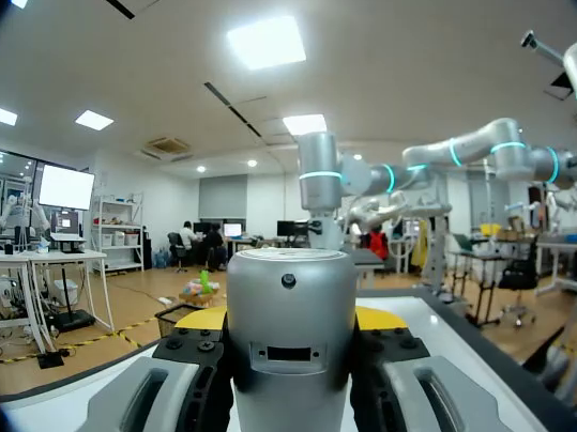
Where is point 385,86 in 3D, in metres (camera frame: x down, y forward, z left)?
(-1.539, 2.183, -1.144)

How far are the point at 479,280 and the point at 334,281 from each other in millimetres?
4150

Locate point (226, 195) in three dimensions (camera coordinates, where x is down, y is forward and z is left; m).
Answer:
(-0.514, 5.493, 1.548)

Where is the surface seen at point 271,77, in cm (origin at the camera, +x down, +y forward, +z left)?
(-153.2, 217.0, 20.0)

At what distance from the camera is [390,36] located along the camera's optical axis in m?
1.394

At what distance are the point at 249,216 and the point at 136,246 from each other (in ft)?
8.992

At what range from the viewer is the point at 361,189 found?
59.0 centimetres

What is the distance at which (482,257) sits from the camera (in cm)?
147.6

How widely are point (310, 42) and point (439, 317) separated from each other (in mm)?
2188

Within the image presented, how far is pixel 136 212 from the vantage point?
427.3 centimetres

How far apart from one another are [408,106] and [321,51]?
1.547 m

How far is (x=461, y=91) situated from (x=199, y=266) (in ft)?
19.554

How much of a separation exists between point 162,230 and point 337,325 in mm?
5696

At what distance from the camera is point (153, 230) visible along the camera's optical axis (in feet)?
15.228

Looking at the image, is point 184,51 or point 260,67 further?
point 260,67

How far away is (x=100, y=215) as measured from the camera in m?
3.176

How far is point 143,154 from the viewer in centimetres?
409.8

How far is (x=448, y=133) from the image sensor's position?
3031 mm

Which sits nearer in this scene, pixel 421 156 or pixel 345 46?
pixel 421 156

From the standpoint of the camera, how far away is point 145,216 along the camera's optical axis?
4.465 meters

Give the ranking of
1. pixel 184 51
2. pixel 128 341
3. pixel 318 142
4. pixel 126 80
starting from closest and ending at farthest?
pixel 318 142 → pixel 128 341 → pixel 184 51 → pixel 126 80

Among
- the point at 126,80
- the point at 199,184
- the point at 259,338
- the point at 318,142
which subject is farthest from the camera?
the point at 199,184

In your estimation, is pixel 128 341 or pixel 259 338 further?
pixel 128 341
